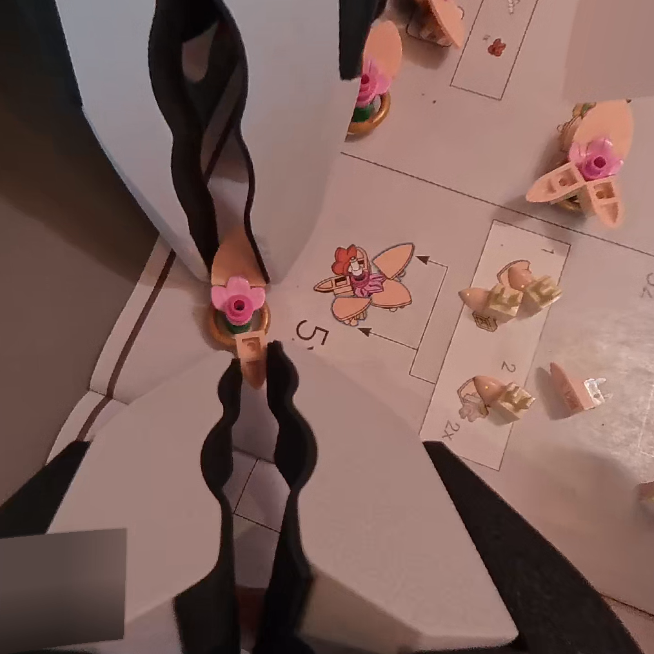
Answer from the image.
- Camera distance of the point at (531, 449)?
1. 15.5cm 2. 157.5cm 3. 72.7cm 4. 33.5cm
- 1
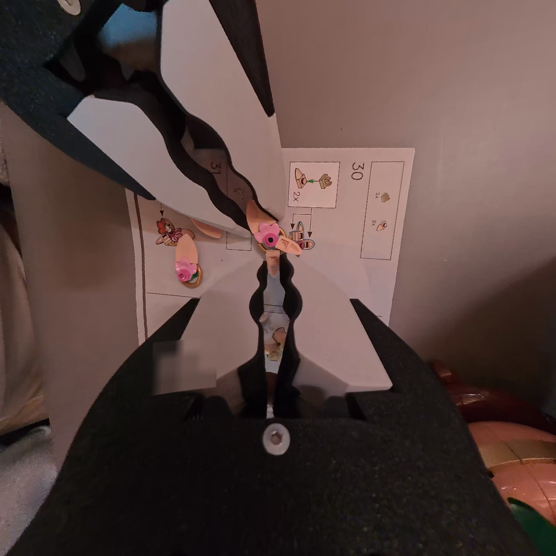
- Camera distance of the point at (538, 134)?
1. 11.8cm 2. 23.3cm 3. 90.8cm 4. 46.0cm
- 1
